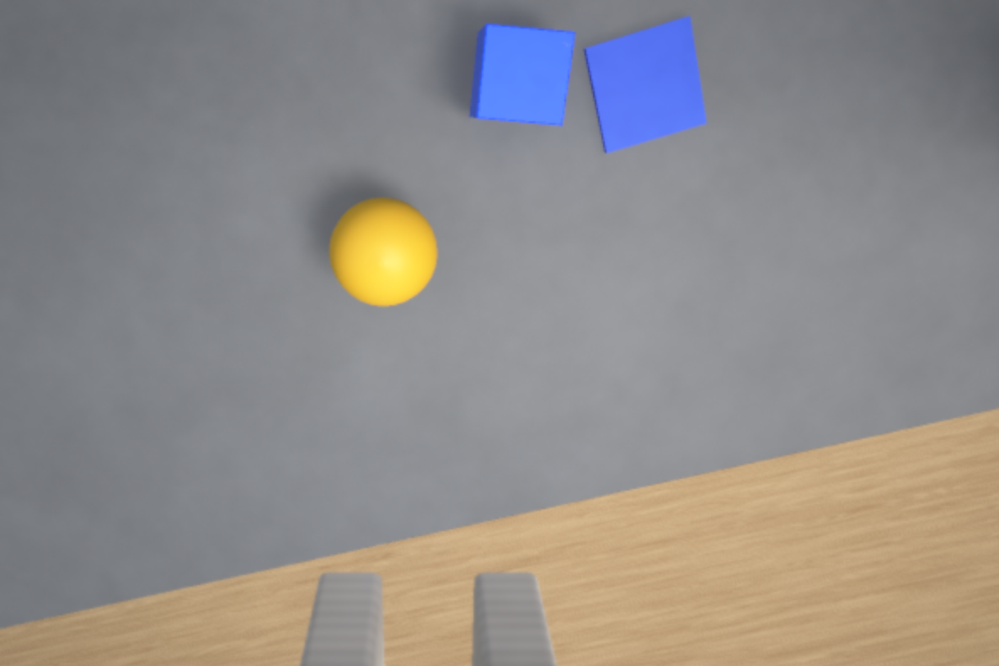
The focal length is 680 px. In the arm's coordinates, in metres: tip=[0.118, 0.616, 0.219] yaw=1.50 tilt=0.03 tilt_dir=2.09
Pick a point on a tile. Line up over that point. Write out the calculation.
Tile: at (646, 85)
Spot straight below the gripper: (413, 244)
Gap right in the image ≈ 0.124 m
Gap up in the image ≈ 0.074 m
Image right, in the arm's axes = (cos(yaw), sin(yaw)) = (cos(1.50), sin(1.50)) = (0.071, 0.997)
Image up, in the arm's axes = (-sin(yaw), cos(yaw)) = (-0.997, 0.071)
Move = gap right × image right + gap up × image up = 0.124 × (0.071, 0.997) + 0.074 × (-0.997, 0.071) = (-0.065, 0.129) m
Goal = tip + move = (0.118, 0.616) + (-0.065, 0.129) = (0.053, 0.745) m
Length of the move = √((-0.065)² + 0.129²) = 0.144 m
Lined up before the move (within 0.02 m)? 0.144 ≥ 0.02, so no
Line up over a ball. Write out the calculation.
Ball: at (383, 252)
Spot straight below the gripper: (413, 244)
Gap right in the image ≈ -0.015 m
Gap up in the image ≈ -0.003 m
Image right, in the arm's axes = (cos(yaw), sin(yaw)) = (cos(1.50), sin(1.50)) = (0.071, 0.997)
Image up, in the arm's axes = (-sin(yaw), cos(yaw)) = (-0.997, 0.071)
Move = gap right × image right + gap up × image up = -0.015 × (0.071, 0.997) + (-0.003) × (-0.997, 0.071) = (0.002, -0.015) m
Goal = tip + move = (0.118, 0.616) + (0.002, -0.015) = (0.120, 0.601) m
Length of the move = √(0.002² + (-0.015)²) = 0.015 m
Lined up before the move (within 0.02 m)? 0.015 < 0.02, so yes
